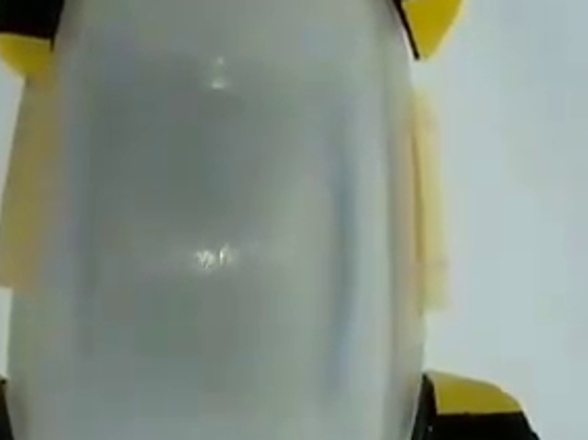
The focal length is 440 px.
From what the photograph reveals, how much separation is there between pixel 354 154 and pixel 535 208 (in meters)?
0.14

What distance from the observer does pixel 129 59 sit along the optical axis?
0.12m

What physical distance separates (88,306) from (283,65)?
9.3cm

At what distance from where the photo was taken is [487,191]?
0.21 metres

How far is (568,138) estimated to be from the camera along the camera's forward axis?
0.23 metres

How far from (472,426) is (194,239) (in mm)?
88

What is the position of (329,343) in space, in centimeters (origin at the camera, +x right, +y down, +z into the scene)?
(1.1, 3.5, 12.1)

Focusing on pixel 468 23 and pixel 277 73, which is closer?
pixel 277 73

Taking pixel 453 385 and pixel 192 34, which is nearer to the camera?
pixel 453 385

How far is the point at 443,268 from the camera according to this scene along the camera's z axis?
0.641ft

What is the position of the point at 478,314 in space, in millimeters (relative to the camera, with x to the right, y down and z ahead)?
(90, 46, 196)

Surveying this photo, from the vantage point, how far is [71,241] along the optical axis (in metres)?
0.11

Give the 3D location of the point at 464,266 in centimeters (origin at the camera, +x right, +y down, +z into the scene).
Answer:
(8.1, 2.3, 19.8)

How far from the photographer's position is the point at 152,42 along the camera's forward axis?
121 millimetres

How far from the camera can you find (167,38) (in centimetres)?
12.2

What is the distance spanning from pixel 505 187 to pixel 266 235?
0.15 meters

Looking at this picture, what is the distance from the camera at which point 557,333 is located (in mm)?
206

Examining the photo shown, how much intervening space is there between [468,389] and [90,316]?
10.2 cm

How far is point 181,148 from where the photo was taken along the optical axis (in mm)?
123

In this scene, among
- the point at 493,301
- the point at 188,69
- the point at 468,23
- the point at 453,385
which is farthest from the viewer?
the point at 468,23

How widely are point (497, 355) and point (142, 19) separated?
0.694 feet

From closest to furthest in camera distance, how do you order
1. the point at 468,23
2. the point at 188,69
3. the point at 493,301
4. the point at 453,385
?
1. the point at 453,385
2. the point at 188,69
3. the point at 493,301
4. the point at 468,23

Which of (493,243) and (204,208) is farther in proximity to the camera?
(493,243)
